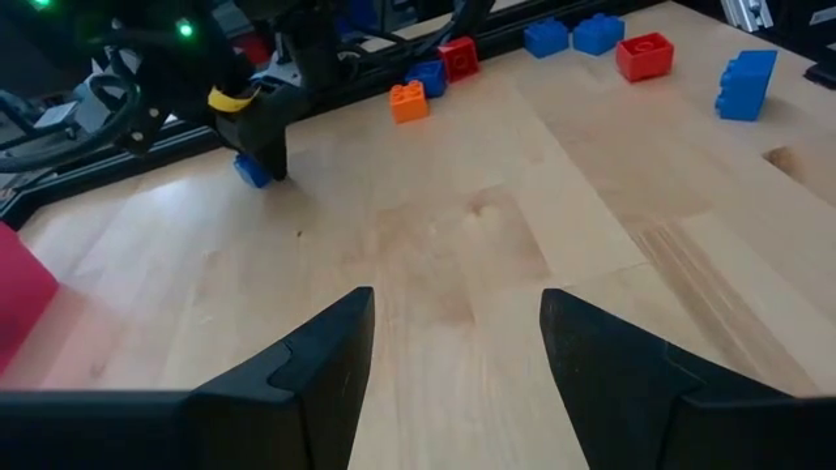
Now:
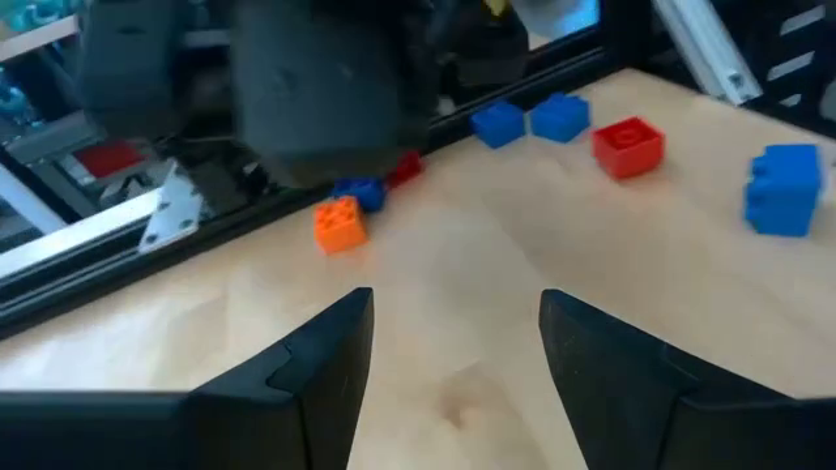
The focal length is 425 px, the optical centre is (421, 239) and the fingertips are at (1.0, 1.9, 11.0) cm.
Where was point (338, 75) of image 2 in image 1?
out of view
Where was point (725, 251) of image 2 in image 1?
[694, 128]
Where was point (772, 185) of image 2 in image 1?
[735, 79]
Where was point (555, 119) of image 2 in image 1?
[593, 35]
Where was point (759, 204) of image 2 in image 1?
[725, 95]
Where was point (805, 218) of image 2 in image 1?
[757, 107]
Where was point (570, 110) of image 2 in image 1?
[606, 27]
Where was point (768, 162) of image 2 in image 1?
[738, 62]
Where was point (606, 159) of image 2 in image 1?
[624, 65]
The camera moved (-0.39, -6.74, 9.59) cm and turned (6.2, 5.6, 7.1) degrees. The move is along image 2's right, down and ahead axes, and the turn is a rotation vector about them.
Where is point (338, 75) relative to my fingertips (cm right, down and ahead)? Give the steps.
Match in image 1: out of view, so can't triangulate
Depth by eye ≈ 11.6 cm
Right of the camera = (x - centre x) × depth / focal length = (338 - 421) × 11.6 / 425 = -2.3 cm
Down from the camera = (y - centre y) × depth / focal length = (75 - 239) × 11.6 / 425 = -4.5 cm
Offset = (right, down, depth) - fingertips = (-2.3, -4.5, 11.6) - (1.0, 1.9, 11.0) = (-3.3, -6.4, 0.6) cm
If I closed now, would that point be between the fingertips? no
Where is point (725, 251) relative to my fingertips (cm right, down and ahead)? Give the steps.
Match in image 1: (694, 128)
Lens distortion: small
With the camera's turn undone = (694, 128) rotated by (-6.2, -5.6, -7.1) degrees = (621, 153)
Parallax in x = 621 - 725 = -104 px
Pixels from centre = 621 - 421 = 200 px
Depth = (focal length × move right - pixels from centre × move ahead) / parallax = (425 × (-0.39) - 200 × 9.59) / (-104) = (-165.75 - 1918) / (-104) = -2083.75 / (-104) = 20.0 cm
Right of the camera ≈ 14.5 cm
Down from the camera ≈ 0.6 cm
Offset = (right, down, depth) - fingertips = (14.5, 0.6, 20.0) - (1.0, 1.9, 11.0) = (13.5, -1.3, 9.0) cm
If I closed now, would that point be between the fingertips? no
